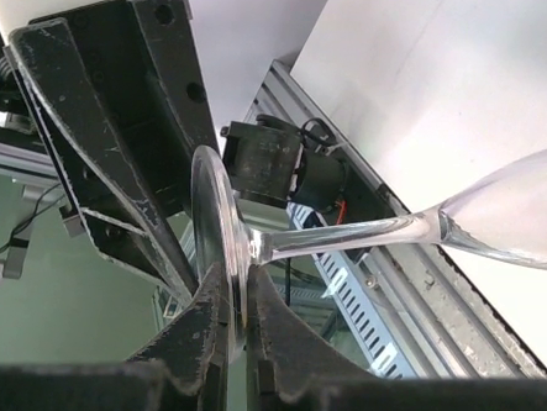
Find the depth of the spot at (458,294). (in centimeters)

40.9 cm

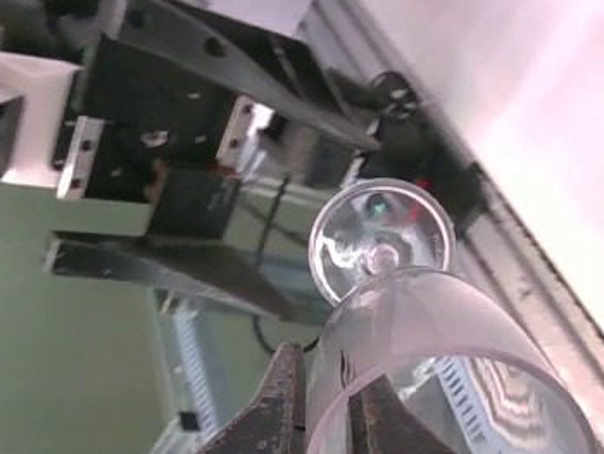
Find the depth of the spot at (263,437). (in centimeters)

9.2 cm

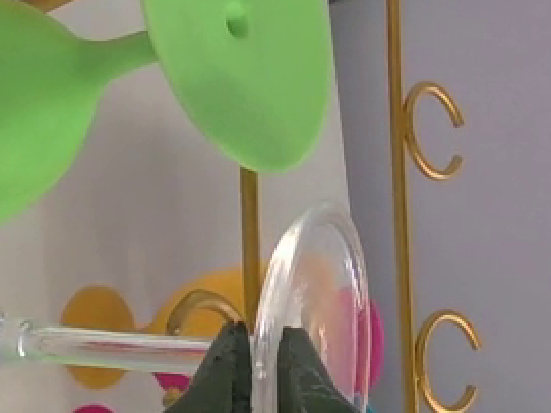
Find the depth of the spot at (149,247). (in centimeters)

64.6 cm

